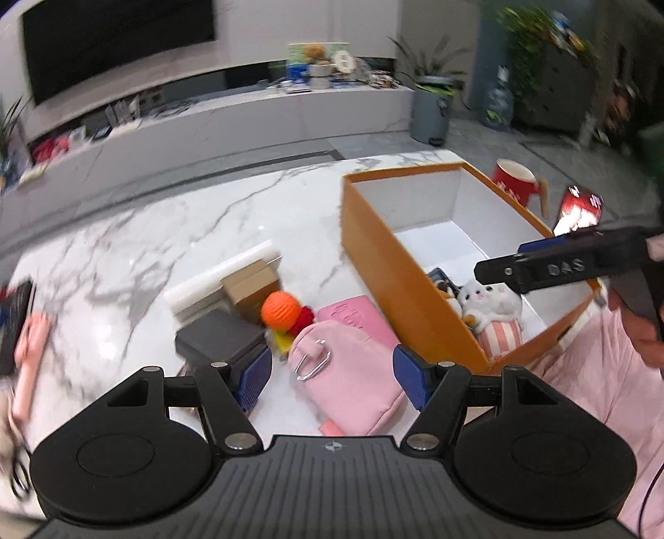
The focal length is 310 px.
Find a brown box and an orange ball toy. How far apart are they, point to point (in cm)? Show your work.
Brown box: at (247, 287), depth: about 33.9 cm
Orange ball toy: at (280, 311), depth: about 31.8 cm
Offset across the image: about 4.7 cm
Depth offset = 33.9 - 31.8 = 2.1 cm
Distance = sqrt(offset across the image^2 + depth offset^2) = sqrt(4.7^2 + 2.1^2) = 5.1 cm
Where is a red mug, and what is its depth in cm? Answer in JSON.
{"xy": [513, 176], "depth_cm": 49.4}
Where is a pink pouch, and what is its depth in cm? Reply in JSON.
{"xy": [344, 373], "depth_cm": 28.6}
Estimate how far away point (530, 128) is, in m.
2.269
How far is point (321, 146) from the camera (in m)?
1.741
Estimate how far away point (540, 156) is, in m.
2.015
